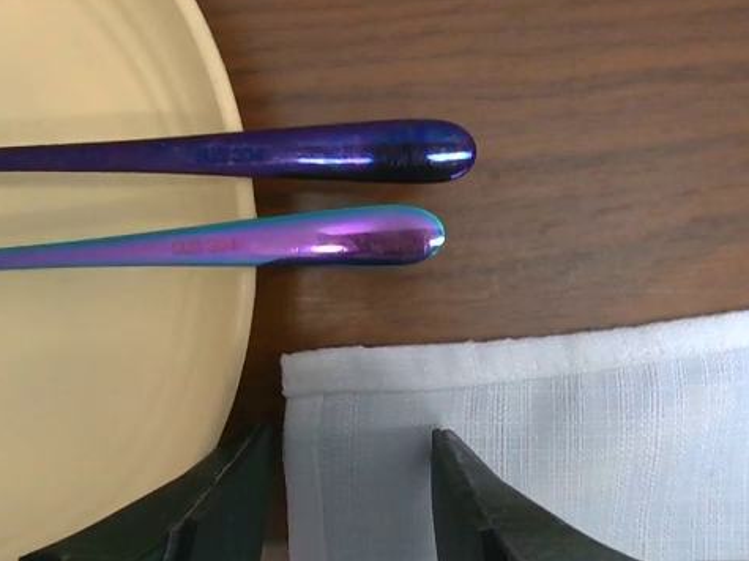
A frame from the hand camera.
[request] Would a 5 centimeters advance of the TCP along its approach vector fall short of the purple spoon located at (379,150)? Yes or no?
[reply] No.
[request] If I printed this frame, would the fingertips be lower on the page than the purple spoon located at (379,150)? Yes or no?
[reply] Yes.
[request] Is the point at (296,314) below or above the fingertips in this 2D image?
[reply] Above.
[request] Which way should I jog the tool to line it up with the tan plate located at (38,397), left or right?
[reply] left
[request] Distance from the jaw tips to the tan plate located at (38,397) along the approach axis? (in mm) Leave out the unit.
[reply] 8
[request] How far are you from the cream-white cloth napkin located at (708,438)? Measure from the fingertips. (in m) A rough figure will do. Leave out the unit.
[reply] 0.09
